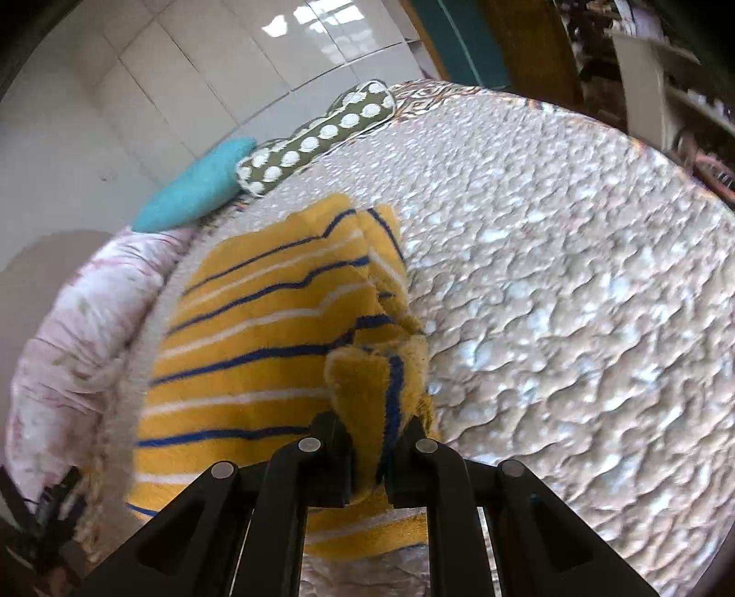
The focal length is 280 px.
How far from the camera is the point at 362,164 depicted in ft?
1.300

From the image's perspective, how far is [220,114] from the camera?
4.718ft

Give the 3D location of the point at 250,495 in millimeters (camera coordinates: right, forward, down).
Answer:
(-31, 62, 49)

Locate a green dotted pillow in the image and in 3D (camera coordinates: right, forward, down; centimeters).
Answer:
(321, 133), at (-9.3, 53.4, -40.9)

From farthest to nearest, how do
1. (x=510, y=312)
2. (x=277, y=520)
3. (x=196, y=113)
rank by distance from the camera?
(x=196, y=113)
(x=510, y=312)
(x=277, y=520)

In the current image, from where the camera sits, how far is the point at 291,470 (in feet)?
0.212

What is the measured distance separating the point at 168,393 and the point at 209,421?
0.170 ft

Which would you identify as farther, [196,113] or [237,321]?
[196,113]

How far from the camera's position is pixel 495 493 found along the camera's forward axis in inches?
2.37

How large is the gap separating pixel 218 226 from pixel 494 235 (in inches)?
29.30

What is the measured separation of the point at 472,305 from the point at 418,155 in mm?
271

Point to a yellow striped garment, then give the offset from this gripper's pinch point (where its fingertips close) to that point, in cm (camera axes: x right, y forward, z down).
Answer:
(257, 331), offset (-6.0, 2.1, -2.8)

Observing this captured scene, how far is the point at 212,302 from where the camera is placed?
0.612 feet

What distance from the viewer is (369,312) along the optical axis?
125mm

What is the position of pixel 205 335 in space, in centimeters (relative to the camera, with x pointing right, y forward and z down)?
(-10.5, 16.7, 1.3)

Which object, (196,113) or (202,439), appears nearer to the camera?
(202,439)

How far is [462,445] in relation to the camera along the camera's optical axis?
0.119m

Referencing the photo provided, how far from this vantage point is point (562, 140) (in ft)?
0.686

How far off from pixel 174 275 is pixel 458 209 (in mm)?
691
